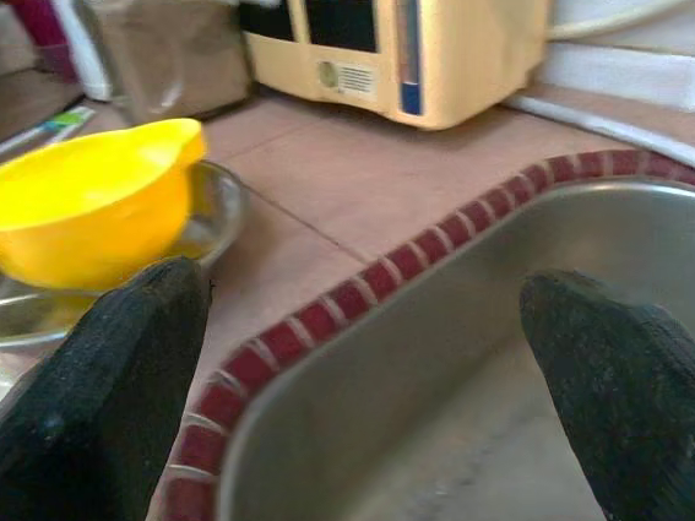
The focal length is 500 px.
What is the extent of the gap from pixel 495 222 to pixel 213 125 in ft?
0.87

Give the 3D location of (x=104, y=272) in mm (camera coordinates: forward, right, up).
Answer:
(221, -110, -5)

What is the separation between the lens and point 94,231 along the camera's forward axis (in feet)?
0.68

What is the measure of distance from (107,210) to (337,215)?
0.13 meters

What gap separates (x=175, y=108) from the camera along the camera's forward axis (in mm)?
412

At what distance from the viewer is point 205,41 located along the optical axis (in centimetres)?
40.2

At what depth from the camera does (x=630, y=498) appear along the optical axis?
0.227 feet

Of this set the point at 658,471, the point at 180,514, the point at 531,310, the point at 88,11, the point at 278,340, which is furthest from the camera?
the point at 88,11

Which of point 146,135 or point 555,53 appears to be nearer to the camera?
point 146,135

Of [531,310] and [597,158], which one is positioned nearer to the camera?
[531,310]

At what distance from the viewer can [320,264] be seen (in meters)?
0.26

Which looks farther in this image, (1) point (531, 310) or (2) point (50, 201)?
(2) point (50, 201)

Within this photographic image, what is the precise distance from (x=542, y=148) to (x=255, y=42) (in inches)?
9.89

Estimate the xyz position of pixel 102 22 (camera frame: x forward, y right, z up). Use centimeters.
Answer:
(37.0, -18.8, 18.2)

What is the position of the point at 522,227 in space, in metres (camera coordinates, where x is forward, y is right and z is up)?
(0.305, 0.108, 0.021)

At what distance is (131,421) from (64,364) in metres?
0.01

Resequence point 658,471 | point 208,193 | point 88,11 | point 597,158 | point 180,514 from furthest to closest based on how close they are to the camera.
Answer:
1. point 88,11
2. point 597,158
3. point 208,193
4. point 180,514
5. point 658,471

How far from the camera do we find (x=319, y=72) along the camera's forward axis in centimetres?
37.0

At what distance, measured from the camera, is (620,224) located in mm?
312

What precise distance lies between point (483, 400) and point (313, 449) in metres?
0.15

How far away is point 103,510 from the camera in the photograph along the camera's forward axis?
0.06 meters

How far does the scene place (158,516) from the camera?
0.524 feet

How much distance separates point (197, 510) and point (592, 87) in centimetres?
39.8
